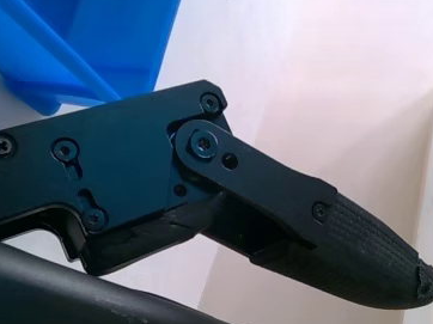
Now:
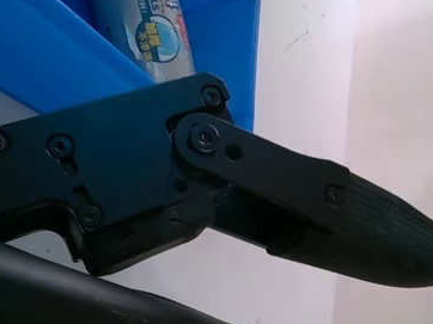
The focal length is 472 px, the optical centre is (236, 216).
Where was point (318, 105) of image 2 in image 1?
[250, 61]
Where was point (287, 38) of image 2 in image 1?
out of view
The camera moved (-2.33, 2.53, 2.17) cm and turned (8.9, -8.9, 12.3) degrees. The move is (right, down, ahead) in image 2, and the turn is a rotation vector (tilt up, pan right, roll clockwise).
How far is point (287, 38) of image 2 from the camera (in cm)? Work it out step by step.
In image 1: out of view, so can't triangulate
Estimated depth ≈ 49.4 cm
